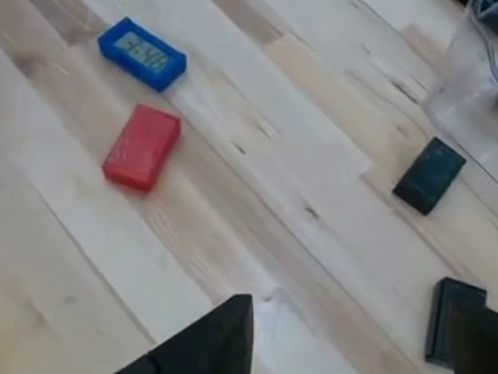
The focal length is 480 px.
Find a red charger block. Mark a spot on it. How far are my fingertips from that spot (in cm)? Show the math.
Where the fingertips would meet: pixel (353, 317), depth ~ 10.9 cm
Red charger block: pixel (150, 134), depth ~ 35.4 cm
Forward = object depth - fingertip depth = 35.4 - 10.9 = 24.5 cm
Right of the fingertips ~ -12.5 cm
Down from the fingertips ~ -9.3 cm
Total distance = sqrt(forward**2 + right**2 + down**2) = sqrt(24.5**2 + (-12.5)**2 + (-9.3)**2) = 29.0 cm
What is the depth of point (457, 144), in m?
0.43
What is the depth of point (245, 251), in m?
0.35
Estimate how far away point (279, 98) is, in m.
0.41
